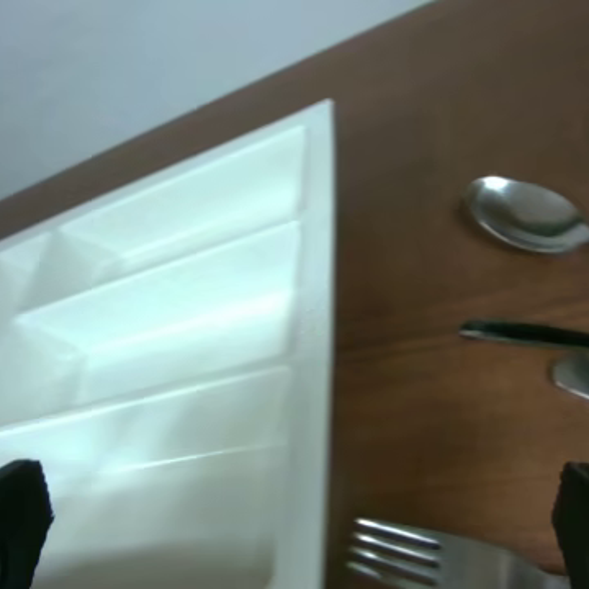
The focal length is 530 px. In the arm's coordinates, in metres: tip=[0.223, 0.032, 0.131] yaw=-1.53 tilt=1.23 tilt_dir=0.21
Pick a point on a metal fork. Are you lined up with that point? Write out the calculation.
Metal fork: pixel (411, 557)
Spot straight below the gripper: below the picture
Offset right in the picture ~ -0.016 m
Offset up in the picture ~ 0.030 m
Picture right, in the arm's axes = (cos(yaw), sin(yaw)) = (cos(-1.53), sin(-1.53)) = (0.041, -0.999)
Picture up, in the arm's axes = (-sin(yaw), cos(yaw)) = (0.999, 0.041)
Move = offset right * picture right + offset up * picture up = -0.016 * (0.041, -0.999) + 0.030 * (0.999, 0.041) = (0.029, 0.017) m
New position = tip + move = (0.223, 0.032) + (0.029, 0.017) = (0.252, 0.049) m
Length of the move = sqrt(0.029**2 + 0.017**2) = 0.034 m
Lined up (within 0.02 m)? 0.034 >= 0.02, so no
